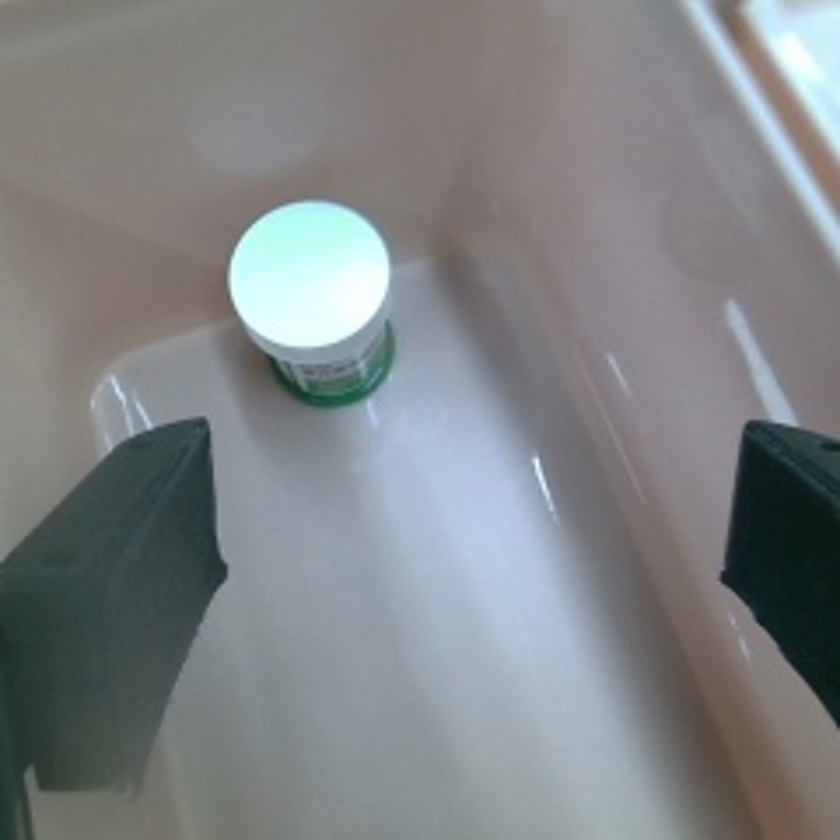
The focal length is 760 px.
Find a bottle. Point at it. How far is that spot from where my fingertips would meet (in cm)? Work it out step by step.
Where the fingertips would meet: at (465, 463), depth ≈ 11.2 cm
Bottle: at (309, 302), depth ≈ 18.3 cm
Ahead = object depth - fingertip depth = 18.3 - 11.2 = 7.1 cm
Right of the fingertips ≈ -3.2 cm
Down from the fingertips ≈ -3.5 cm
Straight-line distance = √(ahead² + right² + down²) = √(7.1² + (-3.2)² + (-3.5)²) = 8.5 cm
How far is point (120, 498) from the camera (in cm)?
7.8
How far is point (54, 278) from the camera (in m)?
0.194
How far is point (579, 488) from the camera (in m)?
0.225
